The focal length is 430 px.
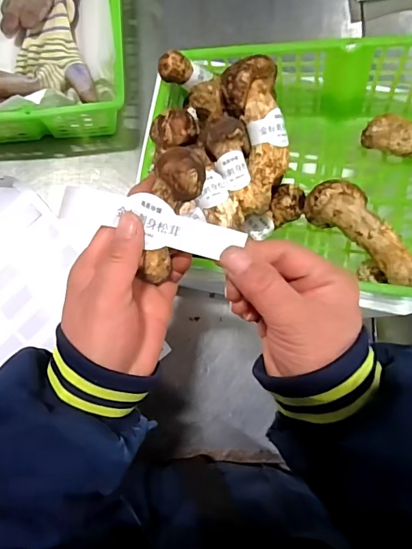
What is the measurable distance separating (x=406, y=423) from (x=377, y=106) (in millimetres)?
356

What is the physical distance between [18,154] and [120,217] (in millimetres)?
378

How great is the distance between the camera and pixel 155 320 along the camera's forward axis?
28.4 centimetres

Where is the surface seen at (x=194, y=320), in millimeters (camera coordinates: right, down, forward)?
(-20, 62, 555)

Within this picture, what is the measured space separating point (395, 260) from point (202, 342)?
25.1 cm

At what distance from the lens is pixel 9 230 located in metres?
0.517

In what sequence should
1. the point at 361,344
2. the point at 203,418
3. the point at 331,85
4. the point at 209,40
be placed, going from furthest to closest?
the point at 209,40
the point at 203,418
the point at 331,85
the point at 361,344

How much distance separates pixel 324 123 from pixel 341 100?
0.033m

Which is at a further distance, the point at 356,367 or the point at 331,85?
the point at 331,85

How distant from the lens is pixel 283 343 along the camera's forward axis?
0.831 feet

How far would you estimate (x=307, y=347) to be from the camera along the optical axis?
0.250 m

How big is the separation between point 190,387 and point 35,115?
1.231 feet

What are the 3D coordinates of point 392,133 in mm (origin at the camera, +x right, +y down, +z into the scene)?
(169, -131, 454)

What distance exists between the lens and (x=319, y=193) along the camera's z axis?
442 millimetres

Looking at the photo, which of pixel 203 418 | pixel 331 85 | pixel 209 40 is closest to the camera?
pixel 331 85

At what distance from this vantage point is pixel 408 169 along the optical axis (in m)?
0.487

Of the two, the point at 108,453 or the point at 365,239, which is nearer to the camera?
the point at 108,453

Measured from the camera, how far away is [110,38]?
49.0 centimetres

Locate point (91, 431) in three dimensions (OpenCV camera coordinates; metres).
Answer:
(-0.066, 0.090, 0.231)

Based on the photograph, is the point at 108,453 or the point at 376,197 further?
the point at 376,197

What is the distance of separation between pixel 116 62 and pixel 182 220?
0.311 metres

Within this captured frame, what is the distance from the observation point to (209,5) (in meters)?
0.613

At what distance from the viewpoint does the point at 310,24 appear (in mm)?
624
